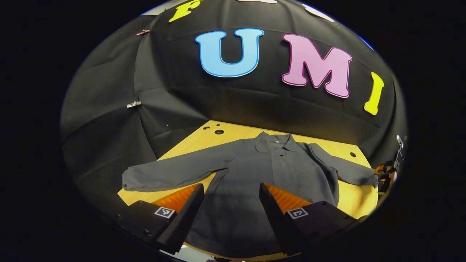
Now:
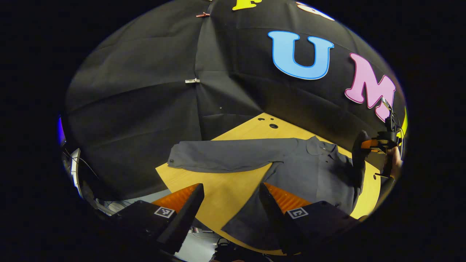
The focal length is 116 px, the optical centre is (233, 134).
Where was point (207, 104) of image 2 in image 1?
[153, 124]
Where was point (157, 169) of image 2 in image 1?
[118, 193]
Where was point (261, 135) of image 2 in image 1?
[205, 144]
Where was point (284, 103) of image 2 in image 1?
[223, 106]
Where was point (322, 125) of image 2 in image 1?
[270, 118]
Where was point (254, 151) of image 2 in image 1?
[195, 163]
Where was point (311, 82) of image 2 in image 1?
[243, 77]
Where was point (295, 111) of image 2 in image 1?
[236, 111]
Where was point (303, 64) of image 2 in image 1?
[231, 62]
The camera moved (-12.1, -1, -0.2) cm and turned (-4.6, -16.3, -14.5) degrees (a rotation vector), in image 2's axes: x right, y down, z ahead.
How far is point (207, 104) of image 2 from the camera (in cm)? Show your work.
In image 1: (153, 124)
Lens distortion: too large to triangulate
Depth by eye ~ 77.3 cm
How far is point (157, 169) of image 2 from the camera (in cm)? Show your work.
In image 1: (118, 193)
Lens distortion: too large to triangulate
Depth by eye ~ 32.5 cm
